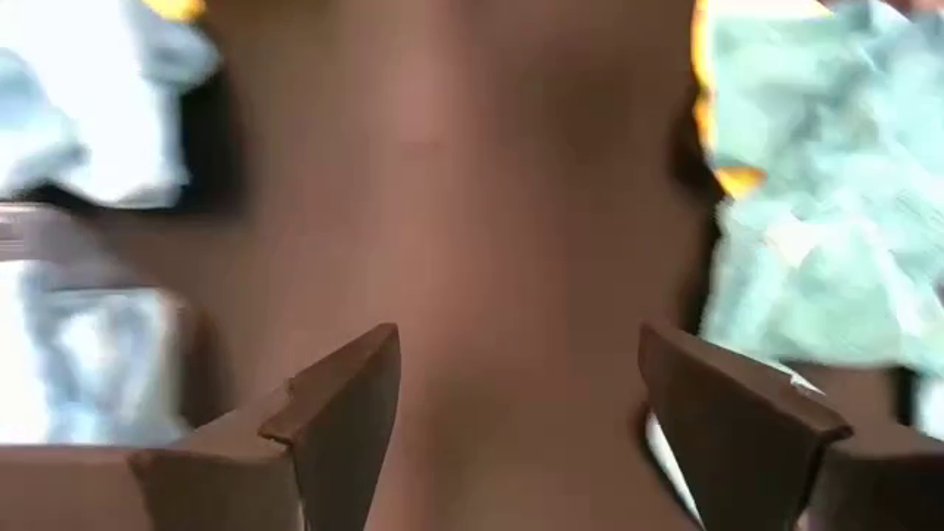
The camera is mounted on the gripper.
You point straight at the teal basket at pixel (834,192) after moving 20 cm right and 0 cm up.
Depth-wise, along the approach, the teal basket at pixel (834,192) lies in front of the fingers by 18 cm.
